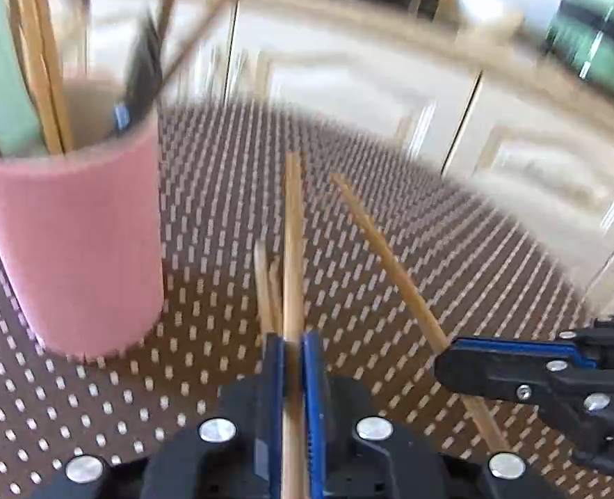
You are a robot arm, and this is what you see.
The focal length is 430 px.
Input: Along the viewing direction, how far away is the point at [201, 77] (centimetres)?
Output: around 66.4 cm
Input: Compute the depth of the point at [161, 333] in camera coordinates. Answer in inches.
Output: around 8.0 in
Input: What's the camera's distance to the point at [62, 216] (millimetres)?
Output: around 133 mm
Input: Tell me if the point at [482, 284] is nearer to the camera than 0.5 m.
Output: yes
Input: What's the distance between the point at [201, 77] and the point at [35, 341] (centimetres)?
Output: around 59.0 cm
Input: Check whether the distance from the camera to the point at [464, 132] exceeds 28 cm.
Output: yes
